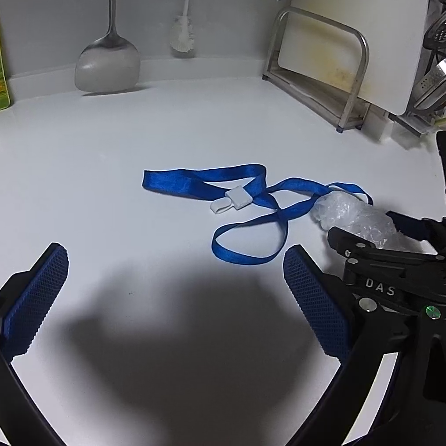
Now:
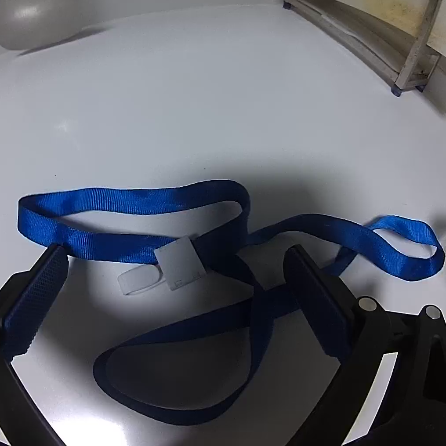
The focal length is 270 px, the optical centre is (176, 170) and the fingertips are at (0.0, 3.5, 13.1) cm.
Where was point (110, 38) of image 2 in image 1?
[155, 94]
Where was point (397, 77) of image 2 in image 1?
[339, 121]
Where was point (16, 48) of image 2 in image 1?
[84, 89]
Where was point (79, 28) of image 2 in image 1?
[134, 84]
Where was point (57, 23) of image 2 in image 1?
[124, 77]
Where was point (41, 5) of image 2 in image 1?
[119, 62]
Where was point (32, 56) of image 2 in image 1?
[94, 97]
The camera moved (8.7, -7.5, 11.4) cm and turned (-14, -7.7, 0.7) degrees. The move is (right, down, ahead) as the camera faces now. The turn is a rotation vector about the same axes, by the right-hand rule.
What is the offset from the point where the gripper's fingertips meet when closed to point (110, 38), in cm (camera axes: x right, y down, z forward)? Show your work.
Same point in image 1: (155, 94)
Lens distortion: too large to triangulate
Depth by eye ~ 25.7 cm
Right of the camera ~ -7.1 cm
Down from the camera ~ -14.1 cm
From the fingertips = (right, down, depth) - fingertips = (-7.1, -14.1, 25.7) - (0.0, 3.5, 13.1) = (-7.1, -17.6, 12.6) cm
Would the fingertips close on that exact spot? no
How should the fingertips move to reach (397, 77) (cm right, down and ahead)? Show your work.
Same point in image 1: (339, 121)
Lens distortion: too large to triangulate
Depth by eye ~ 19.5 cm
Right of the camera ~ 22.7 cm
Down from the camera ~ -9.5 cm
From the fingertips = (right, down, depth) - fingertips = (22.7, -9.5, 19.5) - (0.0, 3.5, 13.1) = (22.7, -13.0, 6.4) cm
Would the fingertips close on that exact spot? no
